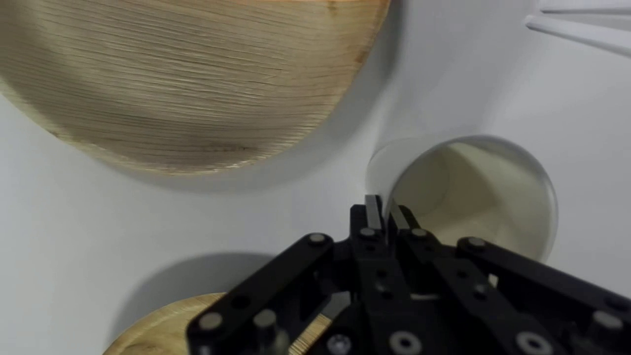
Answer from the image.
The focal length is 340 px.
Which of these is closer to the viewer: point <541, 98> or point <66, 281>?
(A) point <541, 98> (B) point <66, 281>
A
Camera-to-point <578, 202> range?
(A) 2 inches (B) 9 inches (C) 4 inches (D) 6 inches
B
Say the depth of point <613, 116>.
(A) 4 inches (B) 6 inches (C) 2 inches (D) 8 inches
D
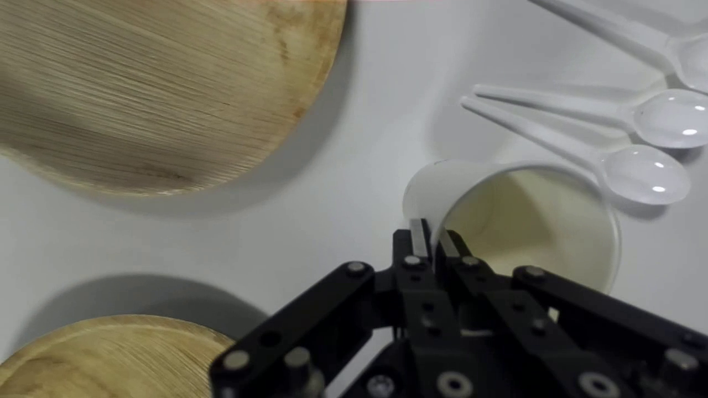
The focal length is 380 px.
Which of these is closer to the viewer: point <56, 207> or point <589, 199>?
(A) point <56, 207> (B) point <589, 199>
B
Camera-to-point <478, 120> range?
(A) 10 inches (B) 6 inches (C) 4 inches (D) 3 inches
A
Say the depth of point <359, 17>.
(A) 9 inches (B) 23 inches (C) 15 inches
A
